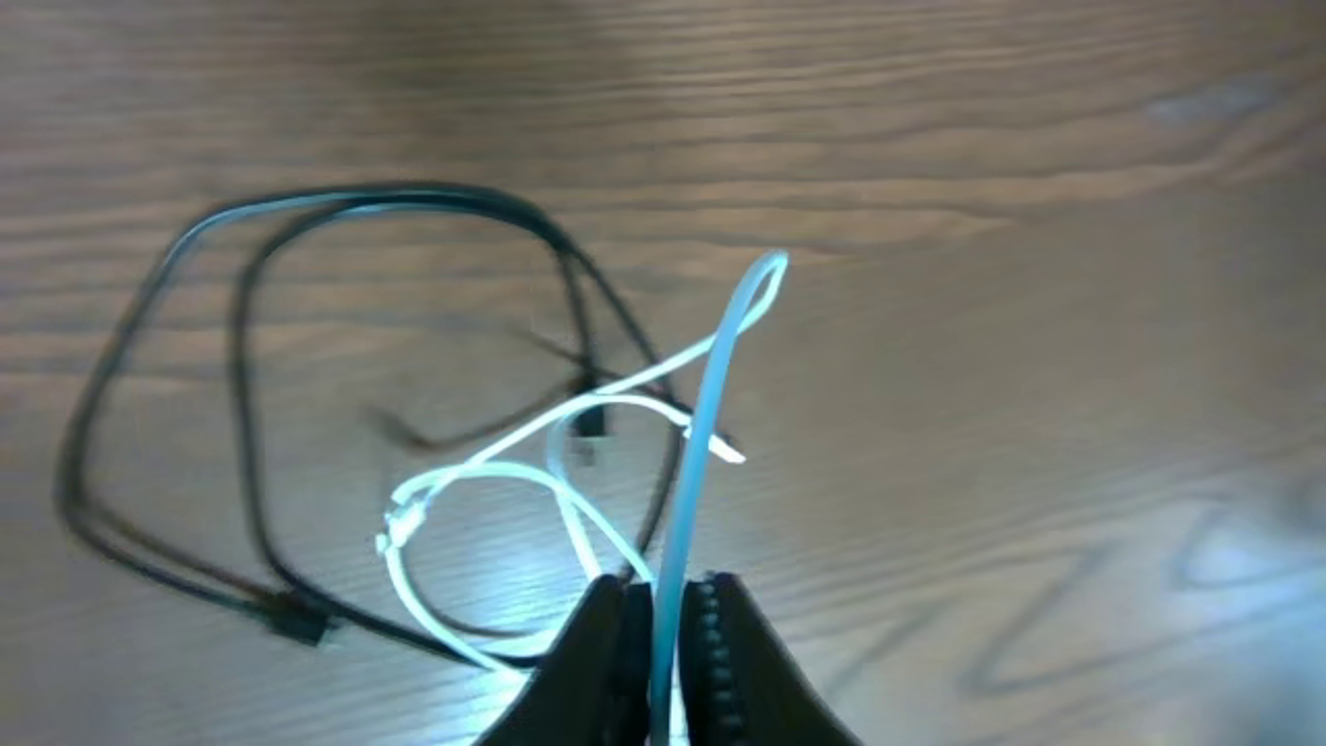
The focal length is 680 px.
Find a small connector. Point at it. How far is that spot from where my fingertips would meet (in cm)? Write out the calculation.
Where the fingertips would meet: at (661, 612), depth ≈ 9.5 cm
Small connector: at (301, 622), depth ≈ 25.7 cm
Ahead = object depth - fingertip depth = 25.7 - 9.5 = 16.2 cm
Right of the fingertips ≈ -14.0 cm
Down from the fingertips ≈ 6.2 cm
Straight-line distance = √(ahead² + right² + down²) = √(16.2² + (-14.0)² + 6.2²) = 22.3 cm
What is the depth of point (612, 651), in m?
0.07
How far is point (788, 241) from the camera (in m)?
0.31
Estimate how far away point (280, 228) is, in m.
0.26
